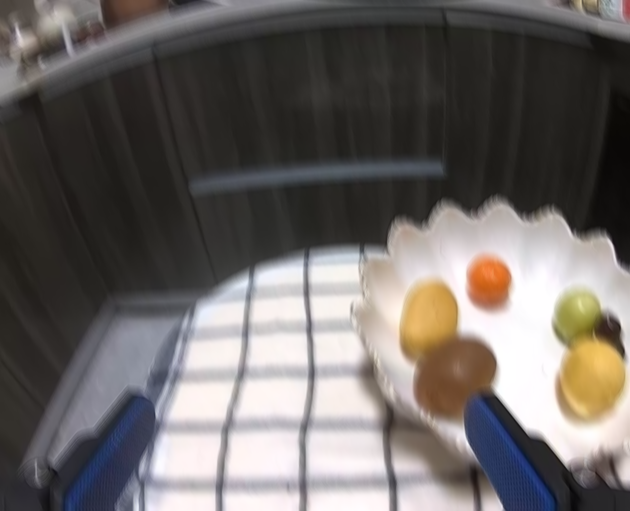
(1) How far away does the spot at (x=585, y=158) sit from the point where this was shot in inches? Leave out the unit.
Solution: 28.9
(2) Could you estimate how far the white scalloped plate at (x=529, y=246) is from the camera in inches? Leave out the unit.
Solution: 14.2
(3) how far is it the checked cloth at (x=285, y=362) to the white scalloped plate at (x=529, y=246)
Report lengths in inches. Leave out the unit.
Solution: 11.1
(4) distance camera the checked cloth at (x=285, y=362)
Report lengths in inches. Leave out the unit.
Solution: 12.7
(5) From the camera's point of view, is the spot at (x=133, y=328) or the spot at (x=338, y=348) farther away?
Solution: spot at (x=133, y=328)
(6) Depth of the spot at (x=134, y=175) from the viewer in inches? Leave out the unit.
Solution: 33.1
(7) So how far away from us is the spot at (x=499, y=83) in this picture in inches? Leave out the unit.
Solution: 26.4
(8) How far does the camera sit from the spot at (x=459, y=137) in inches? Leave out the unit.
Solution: 29.7
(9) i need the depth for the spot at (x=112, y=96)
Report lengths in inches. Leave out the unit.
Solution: 28.3
